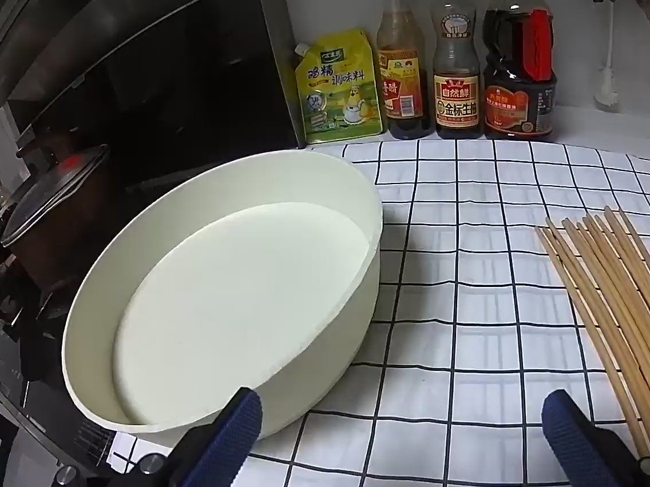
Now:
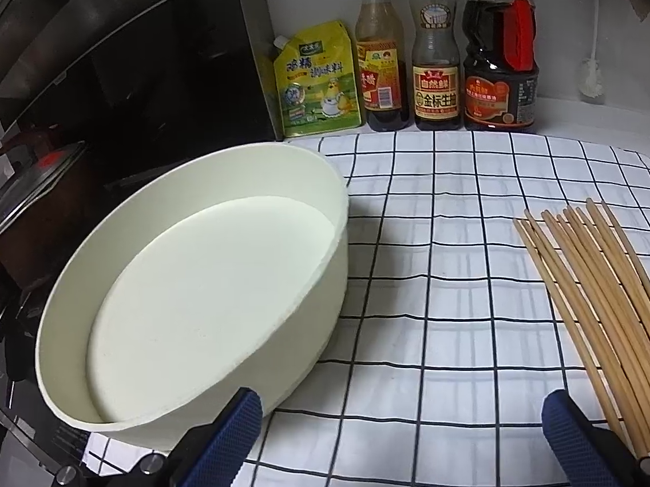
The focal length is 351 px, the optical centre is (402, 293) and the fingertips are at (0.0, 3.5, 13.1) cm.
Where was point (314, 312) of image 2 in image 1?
[352, 318]
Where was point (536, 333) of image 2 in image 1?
[559, 337]
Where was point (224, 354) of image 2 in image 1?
[260, 358]
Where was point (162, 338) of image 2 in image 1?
[191, 341]
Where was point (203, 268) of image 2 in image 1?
[233, 273]
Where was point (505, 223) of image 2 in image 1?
[527, 231]
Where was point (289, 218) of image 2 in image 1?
[318, 225]
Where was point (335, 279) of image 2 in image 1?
[371, 285]
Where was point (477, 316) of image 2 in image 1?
[503, 321]
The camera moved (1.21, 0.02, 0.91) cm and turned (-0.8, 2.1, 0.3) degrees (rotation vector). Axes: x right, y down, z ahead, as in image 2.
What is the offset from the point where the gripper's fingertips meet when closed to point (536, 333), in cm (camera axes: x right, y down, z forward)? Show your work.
In image 1: (559, 337)
Lens distortion: small
With the camera's turn undone = (559, 337) rotated by (0.8, -2.1, -0.3) degrees = (544, 331)
Parallax in x = 544 − 536 = 8 px, too small to triangulate
Depth ≈ 23.4 cm
Right of the camera ≈ 9.4 cm
Down from the camera ≈ 2.8 cm
From the fingertips = (right, down, depth) − fingertips = (9.4, 2.8, 23.4) − (0.0, 3.5, 13.1) = (9.4, -0.7, 10.3) cm
Would closing now pinch that exact spot? no
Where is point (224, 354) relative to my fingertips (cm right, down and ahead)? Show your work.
In image 1: (260, 358)
Lens distortion: too large to triangulate
Depth ≈ 21.2 cm
Right of the camera ≈ -12.0 cm
Down from the camera ≈ 4.1 cm
From the fingertips = (right, down, depth) − fingertips = (-12.0, 4.1, 21.2) − (0.0, 3.5, 13.1) = (-12.0, 0.6, 8.1) cm
Would closing now pinch that exact spot? no
